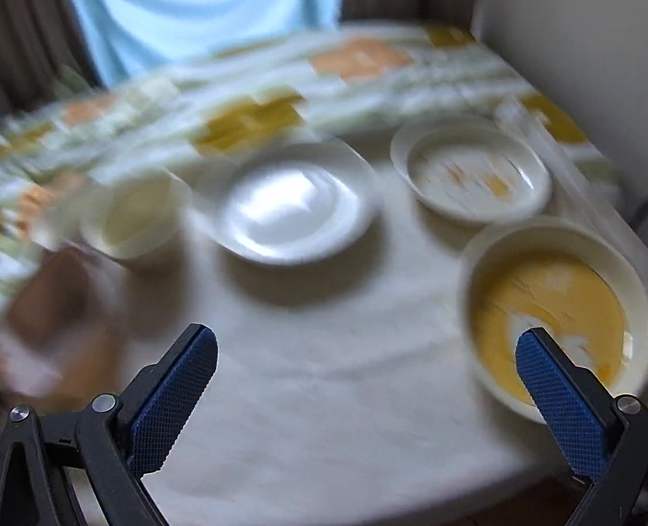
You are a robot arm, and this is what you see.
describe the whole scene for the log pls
A gripper with two blue textured pads is over a surface covered in pale cloth, with several light-coloured bowls and dishes set out on it. A patterned fabric in white, green, yellow and orange lies behind them. There's a bright light-blue fabric between dark curtains at the back.
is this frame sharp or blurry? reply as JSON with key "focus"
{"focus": "blurry"}
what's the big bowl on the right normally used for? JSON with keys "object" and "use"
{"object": "bowl", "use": "holding or serving food"}
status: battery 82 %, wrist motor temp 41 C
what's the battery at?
The battery is at 82 %.
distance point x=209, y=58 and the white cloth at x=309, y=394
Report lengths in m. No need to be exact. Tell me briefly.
Straight-line distance, point x=209, y=58 to the white cloth at x=309, y=394: 1.19 metres.
